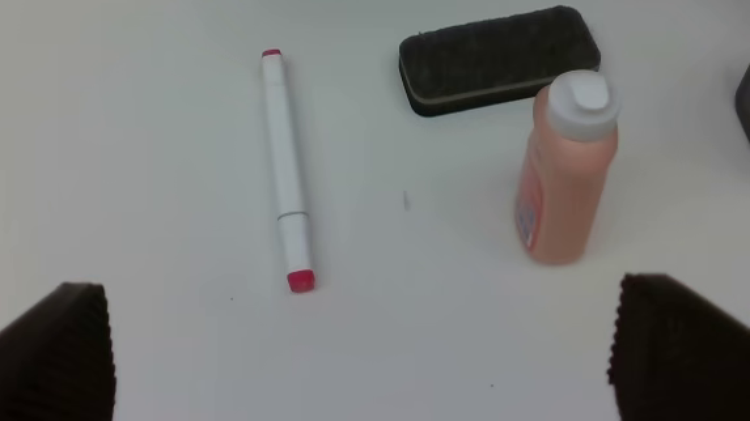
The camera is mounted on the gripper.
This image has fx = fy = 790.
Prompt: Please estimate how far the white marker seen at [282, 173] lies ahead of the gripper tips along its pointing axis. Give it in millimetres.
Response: 268

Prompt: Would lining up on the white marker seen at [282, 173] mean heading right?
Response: no

